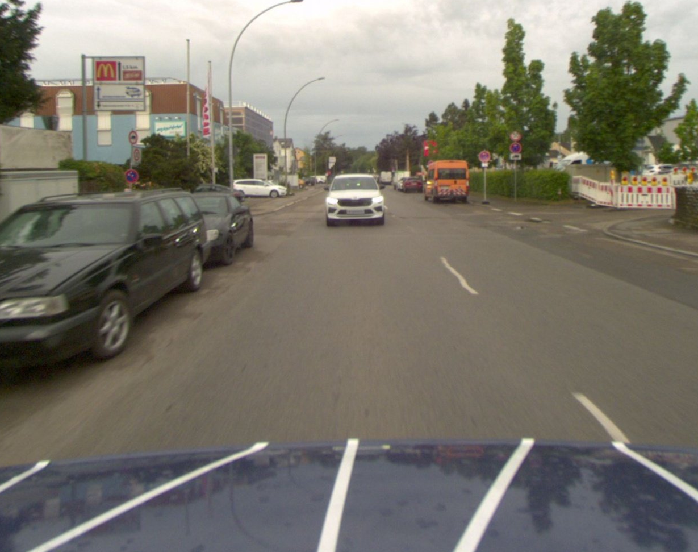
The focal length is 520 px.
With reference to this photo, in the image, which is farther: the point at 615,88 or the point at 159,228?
the point at 615,88

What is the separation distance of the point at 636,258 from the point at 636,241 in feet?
9.58

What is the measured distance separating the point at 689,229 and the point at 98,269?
579 inches

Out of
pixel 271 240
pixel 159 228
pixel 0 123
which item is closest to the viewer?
pixel 159 228

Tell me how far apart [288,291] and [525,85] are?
25274 millimetres

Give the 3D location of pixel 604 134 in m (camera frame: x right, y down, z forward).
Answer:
(13.07, -7.18, 25.43)

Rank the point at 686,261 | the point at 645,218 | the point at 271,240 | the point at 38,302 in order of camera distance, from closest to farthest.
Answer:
the point at 38,302
the point at 686,261
the point at 271,240
the point at 645,218

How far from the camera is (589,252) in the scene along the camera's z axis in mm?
11123

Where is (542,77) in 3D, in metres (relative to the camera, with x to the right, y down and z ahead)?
(11.37, -11.55, 28.62)

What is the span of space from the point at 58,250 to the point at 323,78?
3899cm

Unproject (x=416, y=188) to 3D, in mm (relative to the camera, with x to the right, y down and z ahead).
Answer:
(6615, -8673, 50084)

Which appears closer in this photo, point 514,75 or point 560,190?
point 560,190

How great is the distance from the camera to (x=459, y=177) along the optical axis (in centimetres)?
3078

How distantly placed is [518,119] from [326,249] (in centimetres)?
2312

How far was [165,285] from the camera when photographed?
6094mm

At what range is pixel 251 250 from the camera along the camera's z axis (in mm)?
11729

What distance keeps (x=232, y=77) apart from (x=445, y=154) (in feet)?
107

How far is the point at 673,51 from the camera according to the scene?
2061 centimetres

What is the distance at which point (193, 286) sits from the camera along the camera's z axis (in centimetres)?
718

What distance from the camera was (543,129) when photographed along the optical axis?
30127 mm

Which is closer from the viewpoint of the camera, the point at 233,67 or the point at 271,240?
the point at 271,240

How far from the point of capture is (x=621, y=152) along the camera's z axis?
22.3 m

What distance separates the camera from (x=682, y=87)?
70.7 feet
